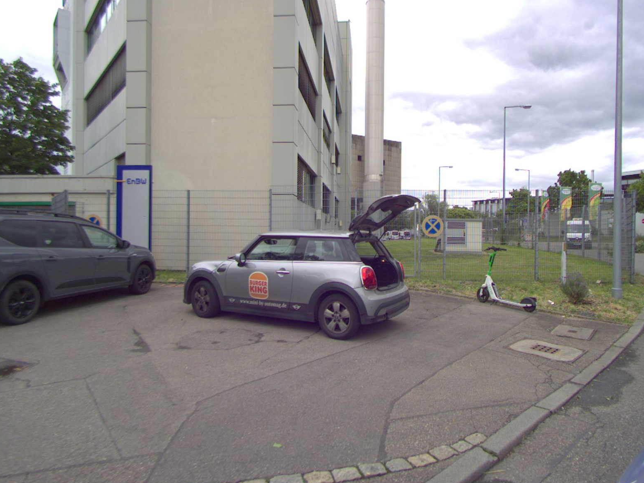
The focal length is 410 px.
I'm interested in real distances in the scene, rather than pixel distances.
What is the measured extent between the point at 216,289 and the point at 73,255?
262cm

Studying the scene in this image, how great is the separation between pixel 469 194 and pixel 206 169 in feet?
27.9

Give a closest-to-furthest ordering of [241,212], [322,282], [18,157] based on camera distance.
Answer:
[322,282]
[241,212]
[18,157]

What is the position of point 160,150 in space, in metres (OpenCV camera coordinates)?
(-5.52, -3.02, 14.21)

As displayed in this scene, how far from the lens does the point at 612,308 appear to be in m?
7.44

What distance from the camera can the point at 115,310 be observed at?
721 centimetres

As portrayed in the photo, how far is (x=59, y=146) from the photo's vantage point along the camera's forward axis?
32.1 meters

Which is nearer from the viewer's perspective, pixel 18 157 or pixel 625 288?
pixel 625 288

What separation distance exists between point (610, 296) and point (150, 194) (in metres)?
13.5

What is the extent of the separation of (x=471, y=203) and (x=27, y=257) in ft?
33.0

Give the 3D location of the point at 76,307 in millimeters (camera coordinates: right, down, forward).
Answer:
(-4340, 1121, 7448)

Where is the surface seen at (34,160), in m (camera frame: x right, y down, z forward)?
(-19.55, -5.31, 28.51)

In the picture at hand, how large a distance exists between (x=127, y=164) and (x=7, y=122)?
849 inches

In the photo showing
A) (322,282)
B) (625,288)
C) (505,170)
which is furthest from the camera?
(505,170)

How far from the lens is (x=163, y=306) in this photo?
7595mm

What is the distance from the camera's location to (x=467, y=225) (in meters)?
21.8

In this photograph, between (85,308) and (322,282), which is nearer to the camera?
(322,282)

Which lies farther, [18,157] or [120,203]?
[18,157]

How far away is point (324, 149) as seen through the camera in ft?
76.5

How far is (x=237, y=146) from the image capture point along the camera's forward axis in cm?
1389

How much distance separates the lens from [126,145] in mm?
14014

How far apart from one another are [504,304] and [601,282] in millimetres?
4697

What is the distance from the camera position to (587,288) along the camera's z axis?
380 inches
